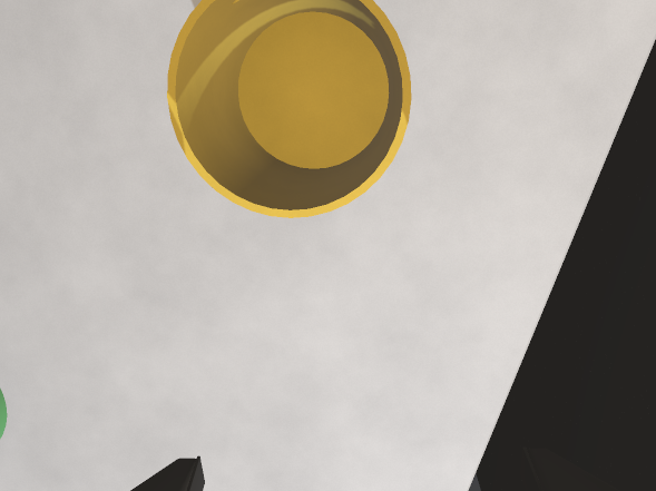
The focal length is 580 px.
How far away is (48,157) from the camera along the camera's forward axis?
0.330 meters

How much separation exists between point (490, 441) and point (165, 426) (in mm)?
1019

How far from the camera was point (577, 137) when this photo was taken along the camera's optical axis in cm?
31.1

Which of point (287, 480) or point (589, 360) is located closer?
point (287, 480)

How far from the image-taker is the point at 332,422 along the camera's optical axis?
1.203 feet

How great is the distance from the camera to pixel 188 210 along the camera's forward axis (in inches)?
13.16

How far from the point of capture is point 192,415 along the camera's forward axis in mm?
371

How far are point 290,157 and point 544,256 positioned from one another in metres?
0.155

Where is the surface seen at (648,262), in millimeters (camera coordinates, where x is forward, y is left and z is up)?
(840, -468, -24)

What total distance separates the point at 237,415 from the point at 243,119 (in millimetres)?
187

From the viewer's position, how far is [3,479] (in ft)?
1.289

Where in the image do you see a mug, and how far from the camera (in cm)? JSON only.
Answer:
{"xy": [289, 95], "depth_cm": 31.0}

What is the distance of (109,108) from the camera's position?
12.63 inches

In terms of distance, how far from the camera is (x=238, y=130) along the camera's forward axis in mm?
293

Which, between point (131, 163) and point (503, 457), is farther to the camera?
point (503, 457)

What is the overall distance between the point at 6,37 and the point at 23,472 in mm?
280

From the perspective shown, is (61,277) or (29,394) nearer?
(61,277)

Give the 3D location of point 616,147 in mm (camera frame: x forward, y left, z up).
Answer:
(1041, -520, 177)
